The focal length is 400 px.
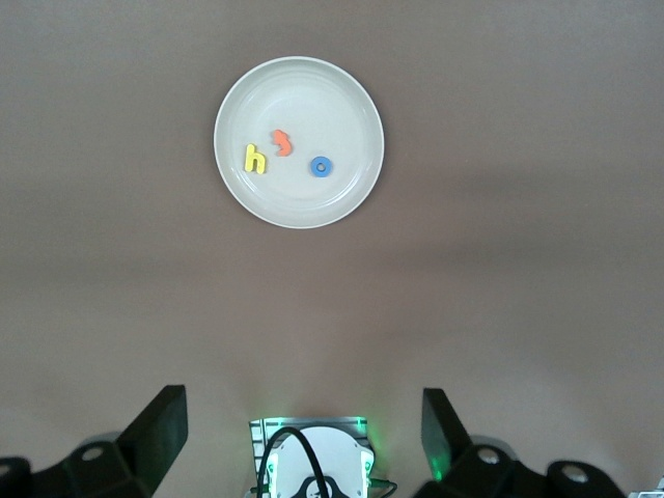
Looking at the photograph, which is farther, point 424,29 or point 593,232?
point 593,232

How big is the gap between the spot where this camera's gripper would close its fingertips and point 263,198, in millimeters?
371

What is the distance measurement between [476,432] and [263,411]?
0.369m

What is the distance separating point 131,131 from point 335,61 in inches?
10.09

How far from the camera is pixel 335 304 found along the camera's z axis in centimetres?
58.1

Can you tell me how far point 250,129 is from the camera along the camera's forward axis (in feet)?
1.561

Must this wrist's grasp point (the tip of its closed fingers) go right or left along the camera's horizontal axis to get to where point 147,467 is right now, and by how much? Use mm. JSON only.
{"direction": "left", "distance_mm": 45}

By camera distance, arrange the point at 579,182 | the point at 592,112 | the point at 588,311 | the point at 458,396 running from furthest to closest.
the point at 458,396 → the point at 588,311 → the point at 579,182 → the point at 592,112

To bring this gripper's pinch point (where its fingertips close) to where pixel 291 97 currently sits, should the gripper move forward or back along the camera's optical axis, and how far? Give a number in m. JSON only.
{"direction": "forward", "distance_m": 0.301}

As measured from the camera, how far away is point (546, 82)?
46.9 cm

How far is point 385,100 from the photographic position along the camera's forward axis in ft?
1.548

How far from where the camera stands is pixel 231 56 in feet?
1.473

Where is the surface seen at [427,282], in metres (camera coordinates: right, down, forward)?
(0.133, 0.046, 0.571)

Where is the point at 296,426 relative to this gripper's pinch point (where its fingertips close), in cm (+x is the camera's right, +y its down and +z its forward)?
(-5.4, 23.9, 51.5)

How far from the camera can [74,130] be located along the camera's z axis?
0.475 meters

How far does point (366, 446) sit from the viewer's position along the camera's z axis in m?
0.697

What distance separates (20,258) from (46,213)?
0.083 m

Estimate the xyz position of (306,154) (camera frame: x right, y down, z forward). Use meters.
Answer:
(-0.034, -0.118, 0.491)

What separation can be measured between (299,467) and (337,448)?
68 millimetres

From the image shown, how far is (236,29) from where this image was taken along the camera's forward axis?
1.440 ft

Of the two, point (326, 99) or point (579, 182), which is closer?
point (326, 99)

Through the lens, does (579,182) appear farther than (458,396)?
No

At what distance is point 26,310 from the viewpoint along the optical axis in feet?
1.875

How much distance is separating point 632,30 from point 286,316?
55.0 centimetres

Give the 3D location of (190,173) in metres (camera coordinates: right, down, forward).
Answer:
(-0.180, -0.096, 0.501)

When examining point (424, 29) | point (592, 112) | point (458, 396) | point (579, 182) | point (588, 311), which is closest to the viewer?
point (424, 29)

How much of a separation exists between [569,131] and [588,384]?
0.423 meters
